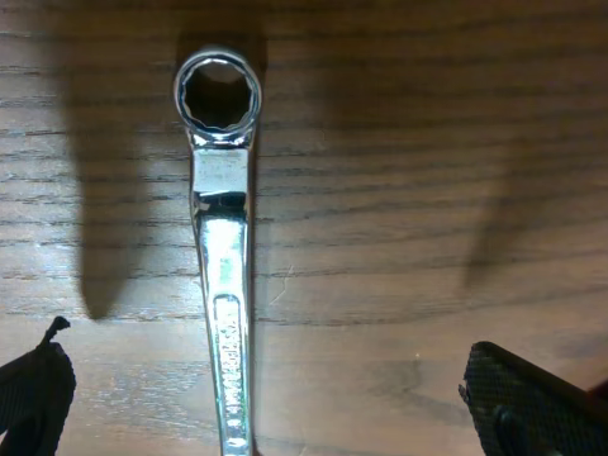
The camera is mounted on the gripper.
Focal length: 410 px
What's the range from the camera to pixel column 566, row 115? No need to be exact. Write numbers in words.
nine centimetres
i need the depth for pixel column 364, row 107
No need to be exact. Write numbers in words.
eight centimetres
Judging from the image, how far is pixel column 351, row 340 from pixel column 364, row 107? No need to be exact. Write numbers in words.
seven centimetres
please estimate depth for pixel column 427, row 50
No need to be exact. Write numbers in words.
eight centimetres
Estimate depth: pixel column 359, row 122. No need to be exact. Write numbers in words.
eight centimetres
